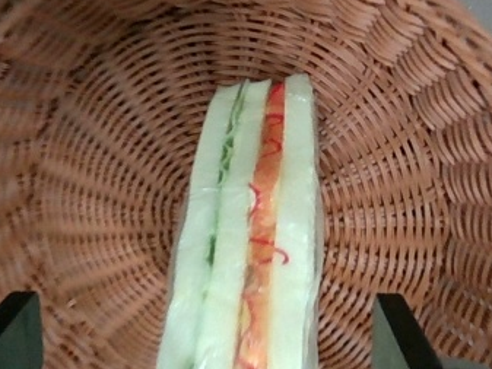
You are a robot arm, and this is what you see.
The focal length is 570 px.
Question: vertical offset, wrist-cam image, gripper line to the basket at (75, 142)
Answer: up: 1.8 cm

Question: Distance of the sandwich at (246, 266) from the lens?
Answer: around 20.3 cm

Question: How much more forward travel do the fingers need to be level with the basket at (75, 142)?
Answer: around 13.8 cm

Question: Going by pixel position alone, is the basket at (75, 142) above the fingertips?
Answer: yes

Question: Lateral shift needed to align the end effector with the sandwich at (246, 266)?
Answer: right: 1.0 cm

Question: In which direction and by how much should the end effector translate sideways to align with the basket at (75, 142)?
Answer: left: 8.1 cm

